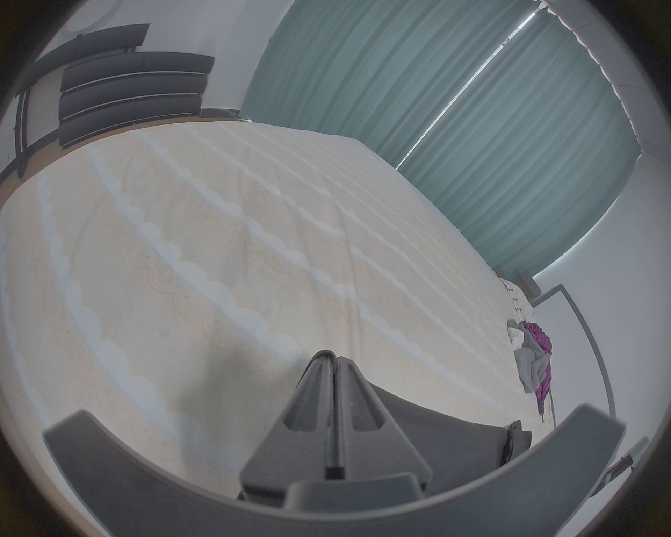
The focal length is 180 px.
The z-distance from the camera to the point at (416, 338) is 199 mm.
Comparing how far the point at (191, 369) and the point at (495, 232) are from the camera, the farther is the point at (495, 232).
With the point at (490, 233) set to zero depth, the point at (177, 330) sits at -1192 mm.
